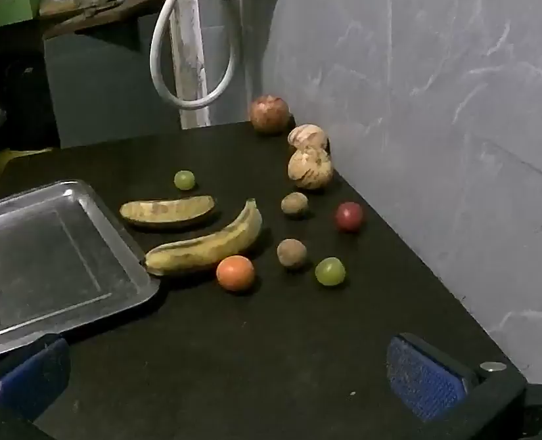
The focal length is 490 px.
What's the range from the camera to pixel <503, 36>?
30.0 cm
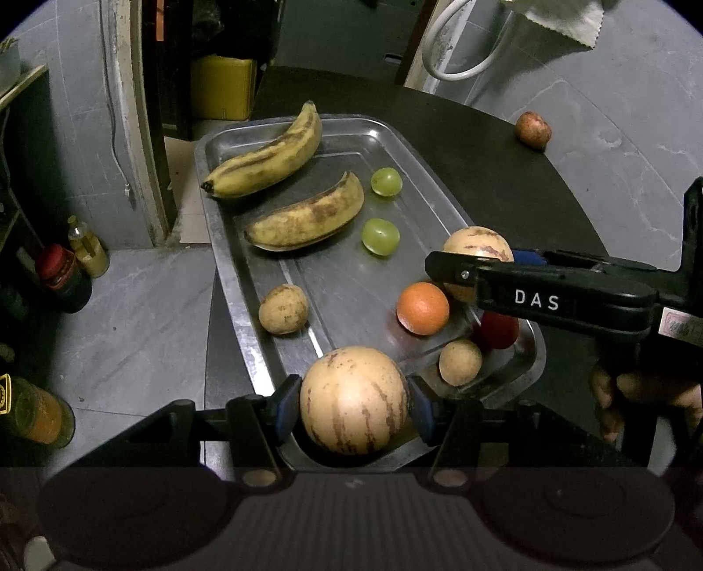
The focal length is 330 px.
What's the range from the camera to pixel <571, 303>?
11.2 cm
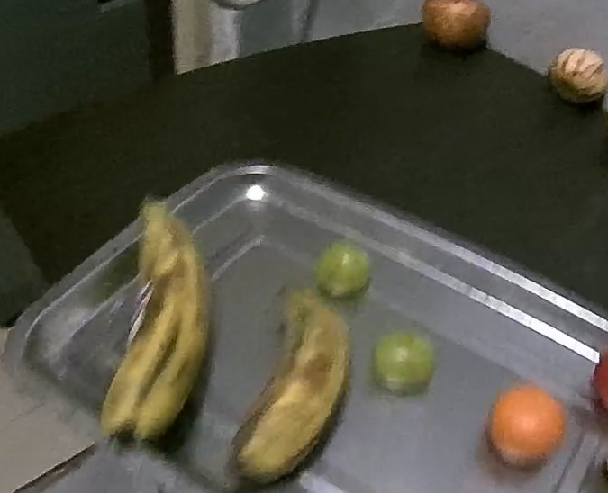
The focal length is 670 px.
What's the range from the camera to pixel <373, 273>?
35.8 cm
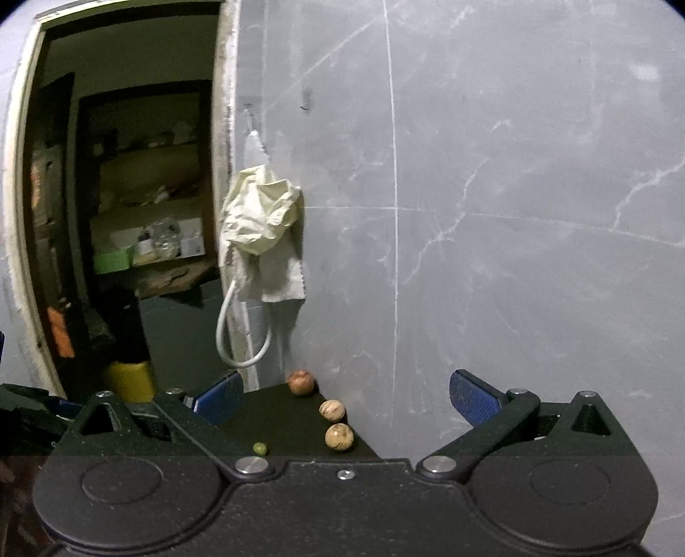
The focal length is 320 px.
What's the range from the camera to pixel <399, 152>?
37.9 cm
